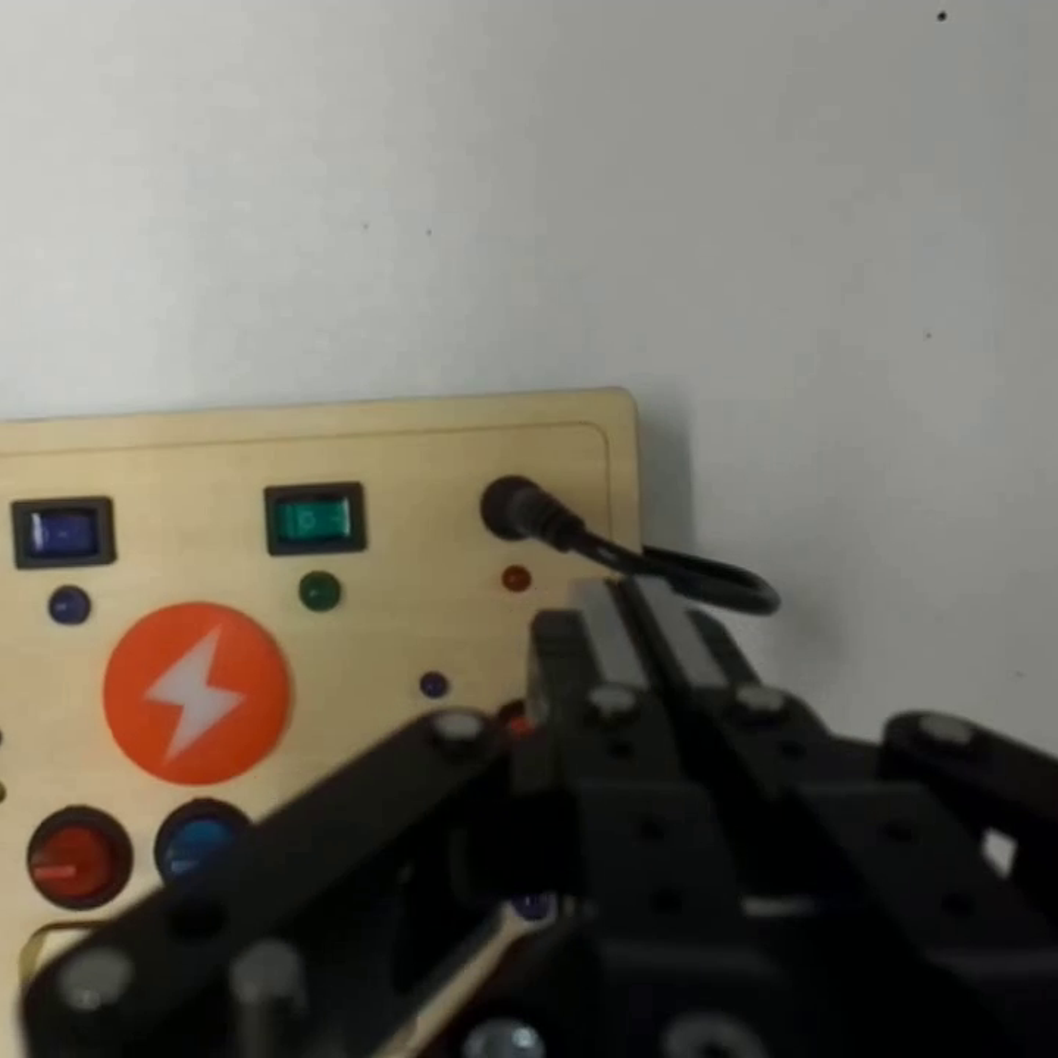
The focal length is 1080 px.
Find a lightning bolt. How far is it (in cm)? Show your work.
Location: (178, 688)
Edges: (169, 667), (218, 722)
Size in the image = sqrt((218 - 169)^2 + (722 - 667)^2) = 74 px
Physical size: about 1.6 cm
Depth = focal length * physical size / size in the image = 1080 * 1.6 / 74 = 23.4 cm
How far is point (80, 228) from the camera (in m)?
0.26
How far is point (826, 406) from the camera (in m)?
0.25
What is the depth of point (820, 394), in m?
0.25
